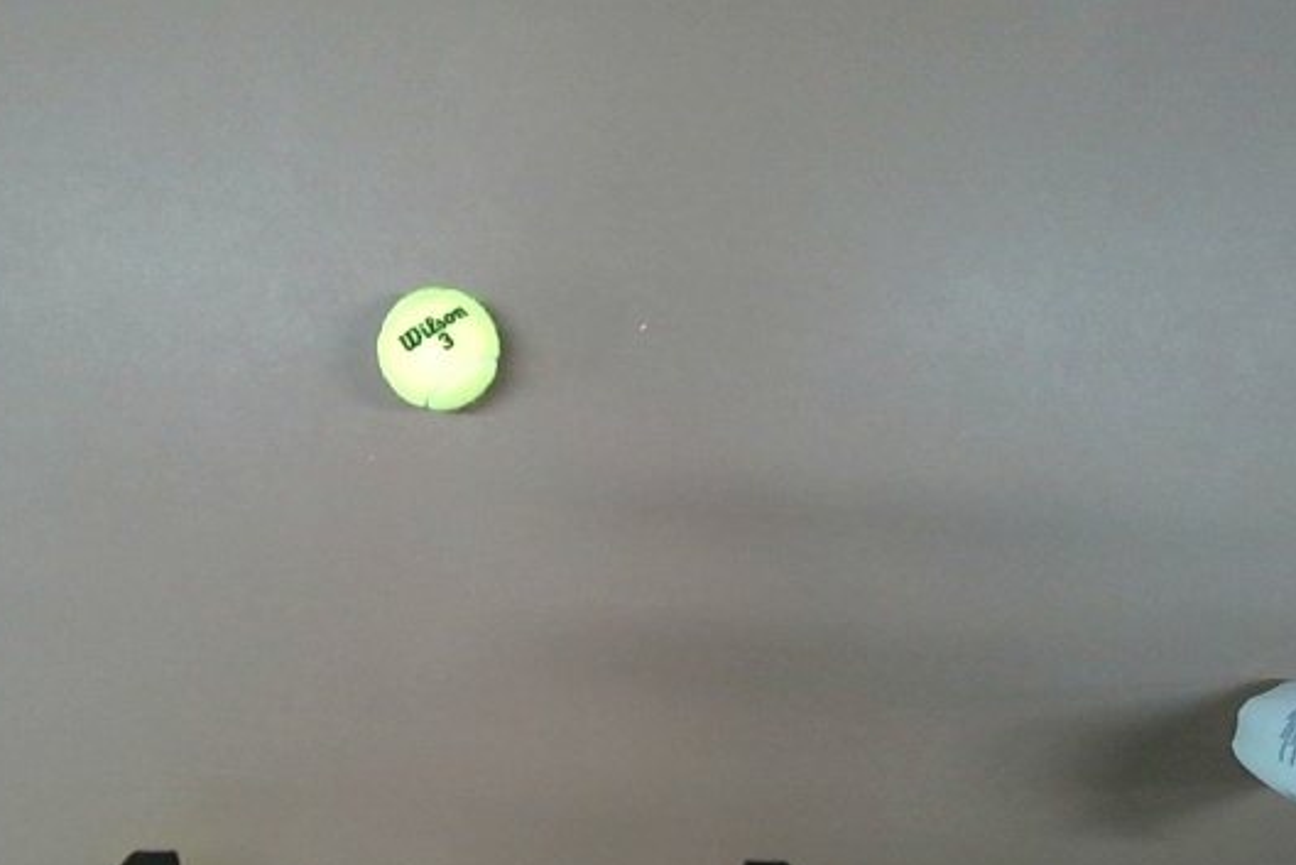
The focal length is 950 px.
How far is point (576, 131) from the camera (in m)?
0.555
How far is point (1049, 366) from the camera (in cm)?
58.3
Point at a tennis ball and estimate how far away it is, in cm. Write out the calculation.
Pixel: (434, 336)
Endpoints: (438, 287), (438, 410)
Span in the image = 410 − 287 = 123 px
Physical span ≈ 6.7 cm
Depth = focal length × physical span ÷ span in the image = 950 × 6.7 ÷ 123 = 51.7 cm
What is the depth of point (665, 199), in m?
0.563
